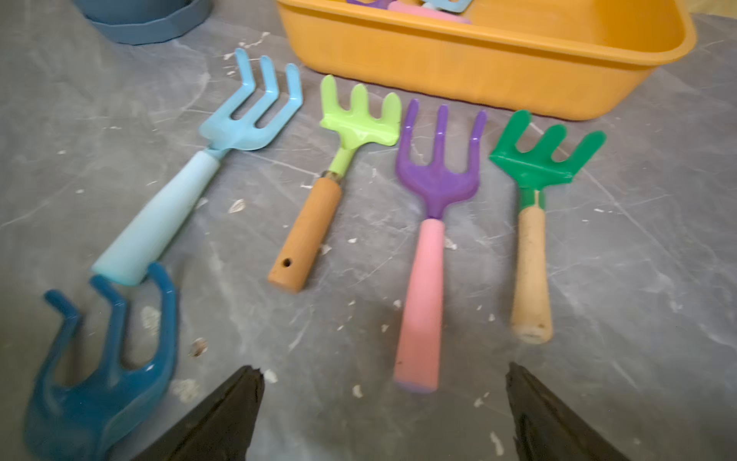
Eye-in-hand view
From where the camera is, is the point at [648, 169] the more distant one compared to the point at [161, 75]? (Y/N)
Answer:
N
From where the camera is, is the point at [133, 183] the more distant one compared to the point at [308, 225]? (Y/N)
Answer:
Y
How far off is the point at [133, 169] from whoever took this picture? No need to be exact.
Answer:
Depth: 22 centimeters.
Report the depth value at the point at [198, 191]. No need to be exact.
Answer:
About 21 centimeters.
In this picture, how far from the camera is the point at [114, 218]? No need to be exact.
Answer:
Around 20 centimeters.
Q: distance between the point at [133, 169] and the point at [198, 191]? No need to be exact.
Answer:
I get 7 centimeters.
what's the real distance the point at [308, 225] to the point at [648, 169]
No need to be exact.
Answer:
I'd say 30 centimeters.
